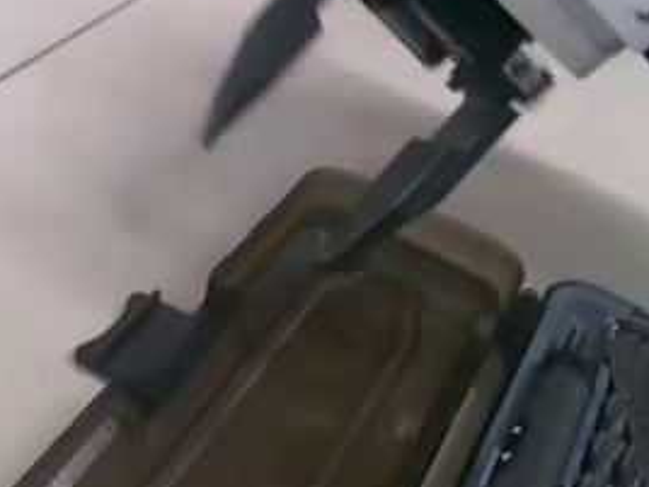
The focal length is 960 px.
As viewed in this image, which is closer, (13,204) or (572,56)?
(572,56)

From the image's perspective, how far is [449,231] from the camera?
1.104 ft

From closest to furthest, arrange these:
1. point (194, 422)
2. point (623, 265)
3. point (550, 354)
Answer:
point (194, 422) < point (550, 354) < point (623, 265)

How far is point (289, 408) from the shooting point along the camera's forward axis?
10.10 inches

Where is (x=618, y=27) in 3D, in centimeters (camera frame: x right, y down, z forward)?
(7.0, -5.2, 24.3)

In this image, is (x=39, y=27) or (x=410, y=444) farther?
(x=39, y=27)

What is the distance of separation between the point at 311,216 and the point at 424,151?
5.3cm

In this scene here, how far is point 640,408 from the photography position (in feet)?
0.327

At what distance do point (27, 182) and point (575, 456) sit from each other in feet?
0.609

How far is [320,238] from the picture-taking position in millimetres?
313

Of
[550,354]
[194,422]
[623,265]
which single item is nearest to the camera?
[194,422]

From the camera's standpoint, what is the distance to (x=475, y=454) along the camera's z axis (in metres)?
0.248

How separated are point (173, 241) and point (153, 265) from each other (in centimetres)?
1.4

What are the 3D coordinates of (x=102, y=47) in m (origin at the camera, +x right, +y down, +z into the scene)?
(-0.091, -0.081, 0.386)

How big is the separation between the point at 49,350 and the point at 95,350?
13 mm

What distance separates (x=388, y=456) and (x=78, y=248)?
112mm

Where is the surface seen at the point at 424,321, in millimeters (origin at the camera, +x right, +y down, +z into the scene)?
(30, 24, 297)

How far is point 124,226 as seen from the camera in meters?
0.303

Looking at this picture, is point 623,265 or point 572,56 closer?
point 572,56

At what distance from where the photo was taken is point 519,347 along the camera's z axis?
0.292 metres

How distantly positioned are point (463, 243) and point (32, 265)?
0.473 ft

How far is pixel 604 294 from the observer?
31.6 centimetres

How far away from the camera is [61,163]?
320 millimetres
